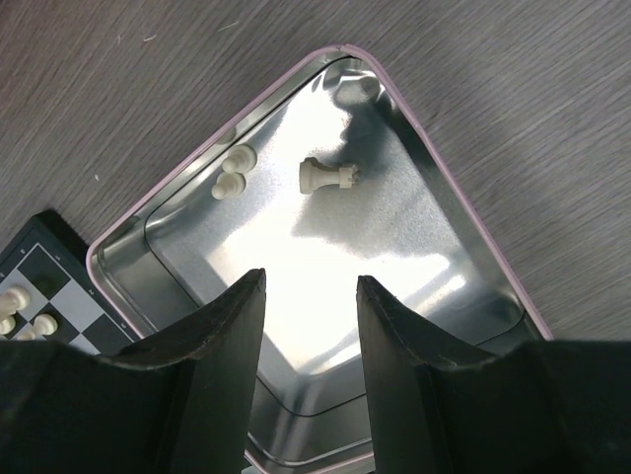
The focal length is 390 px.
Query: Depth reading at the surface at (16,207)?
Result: approx. 272 millimeters
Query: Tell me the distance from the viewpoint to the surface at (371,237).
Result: approx. 223 millimeters
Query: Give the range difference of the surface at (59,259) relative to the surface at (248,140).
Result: approx. 43 millimeters
